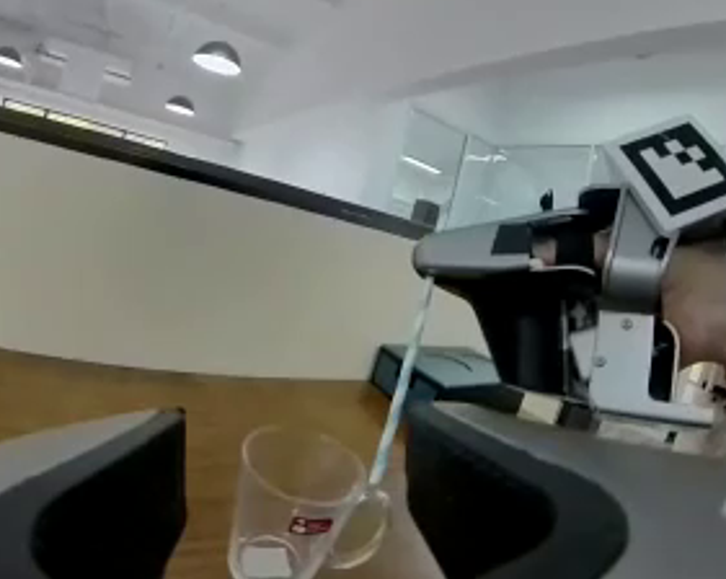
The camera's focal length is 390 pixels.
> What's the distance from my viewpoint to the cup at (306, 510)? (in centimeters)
Looks like 21.1 cm.
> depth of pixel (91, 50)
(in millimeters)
It's 3967 mm away.
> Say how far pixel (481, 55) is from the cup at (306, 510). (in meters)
I'd say 2.837 m.
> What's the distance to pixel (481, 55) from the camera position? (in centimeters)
About 232.5 cm from the camera.
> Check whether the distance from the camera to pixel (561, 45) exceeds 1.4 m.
Yep
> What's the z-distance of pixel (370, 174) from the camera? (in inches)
It's 150.7 in away.
